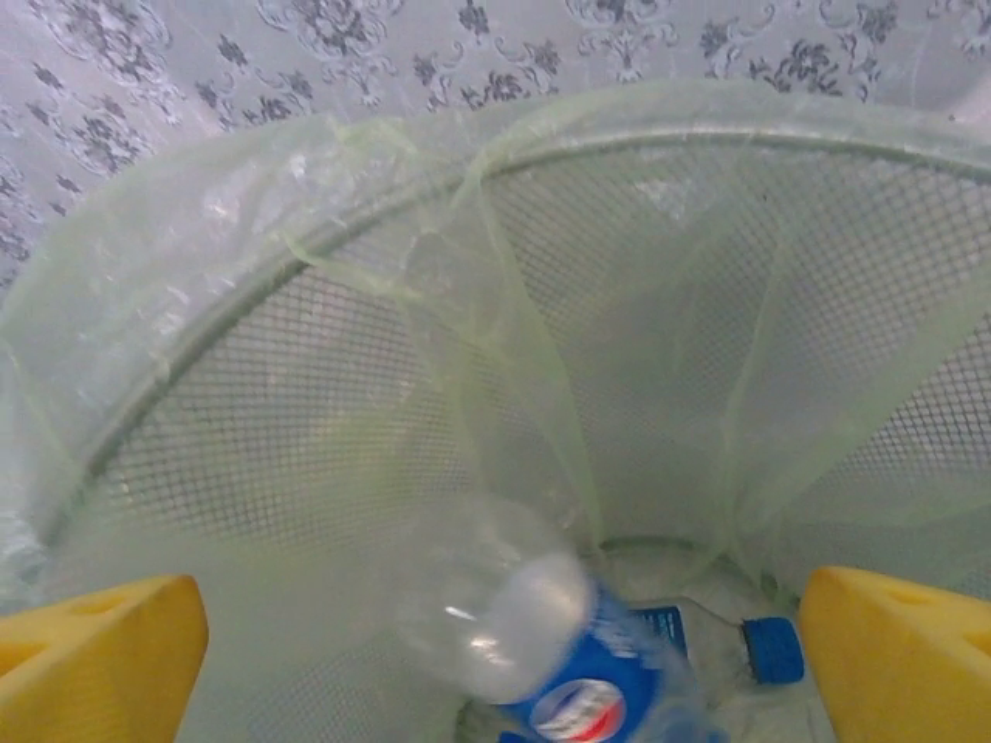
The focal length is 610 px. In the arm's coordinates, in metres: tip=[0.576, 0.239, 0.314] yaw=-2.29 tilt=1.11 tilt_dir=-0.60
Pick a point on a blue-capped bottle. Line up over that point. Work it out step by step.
Blue-capped bottle: pixel (770, 650)
Where the gripper would land: (596, 715)
Gap right in the picture ≈ 0.080 m
Gap up in the picture ≈ 0.046 m
Picture right, in the arm's axes = (cos(yaw), sin(yaw)) = (cos(-2.29), sin(-2.29)) = (-0.659, -0.752)
Picture up, in the arm's axes = (-sin(yaw), cos(yaw)) = (0.752, -0.659)
Move = gap right × picture right + gap up × picture up = 0.080 × (-0.659, -0.752) + 0.046 × (0.752, -0.659) = (-0.018, -0.090) m
Goal = tip + move = (0.576, 0.239) + (-0.018, -0.090) = (0.558, 0.149) m
Distance to move = √((-0.018)² + (-0.090)²) = 0.092 m
Lined up to begin with (within 0.02 m)? 0.092 ≥ 0.02, so no
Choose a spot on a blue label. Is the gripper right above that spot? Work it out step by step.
Blue label: pixel (626, 664)
Where the gripper would land: (596, 715)
Gap right in the picture ≈ 0.011 m
Gap up in the picture ≈ 0.015 m
Picture right, in the arm's axes = (cos(yaw), sin(yaw)) = (cos(-2.29), sin(-2.29)) = (-0.659, -0.752)
Picture up, in the arm's axes = (-sin(yaw), cos(yaw)) = (0.752, -0.659)
Move = gap right × picture right + gap up × picture up = 0.011 × (-0.659, -0.752) + 0.015 × (0.752, -0.659) = (0.004, -0.018) m
Goal = tip + move = (0.576, 0.239) + (0.004, -0.018) = (0.580, 0.221) m
Distance to move = √(0.004² + (-0.018)²) = 0.018 m
Lined up (within 0.02 m)? 0.018 < 0.02, so yes
